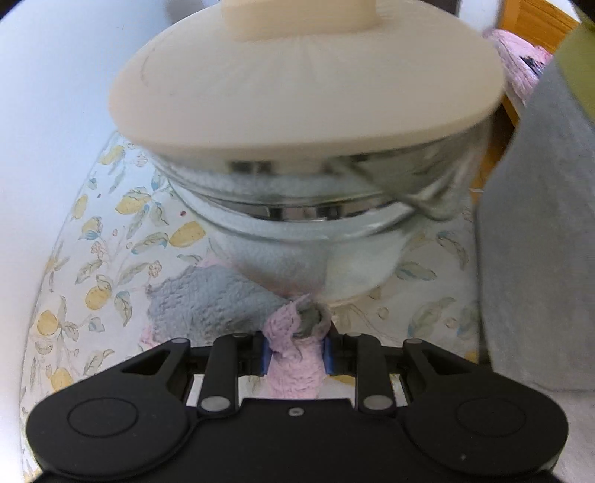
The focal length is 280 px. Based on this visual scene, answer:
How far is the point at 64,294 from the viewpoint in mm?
221

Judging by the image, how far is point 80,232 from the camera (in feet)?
0.819

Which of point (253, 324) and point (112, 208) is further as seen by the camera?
point (112, 208)

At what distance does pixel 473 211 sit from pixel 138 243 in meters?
0.306

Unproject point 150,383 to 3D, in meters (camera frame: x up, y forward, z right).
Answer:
(-0.034, 0.062, -0.040)

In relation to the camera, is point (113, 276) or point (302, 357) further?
point (113, 276)

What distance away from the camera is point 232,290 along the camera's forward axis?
0.132 meters

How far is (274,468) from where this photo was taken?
0.041m

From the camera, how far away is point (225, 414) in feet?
0.185

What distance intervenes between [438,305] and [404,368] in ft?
0.384

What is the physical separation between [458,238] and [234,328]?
18.7 cm

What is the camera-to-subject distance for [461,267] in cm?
19.3

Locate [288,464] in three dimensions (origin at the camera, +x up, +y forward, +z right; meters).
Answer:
(-0.039, 0.042, -0.002)

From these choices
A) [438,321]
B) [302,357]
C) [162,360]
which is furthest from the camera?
[438,321]

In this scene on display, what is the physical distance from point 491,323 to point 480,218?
8.6 cm

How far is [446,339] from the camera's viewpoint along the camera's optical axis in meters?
0.173

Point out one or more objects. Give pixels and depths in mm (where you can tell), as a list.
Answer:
- lemon-print tablecloth [112, 238]: 237 mm
- cream lid [305, 82]
- clear glass container [298, 230]

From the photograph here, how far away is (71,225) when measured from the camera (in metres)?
0.260
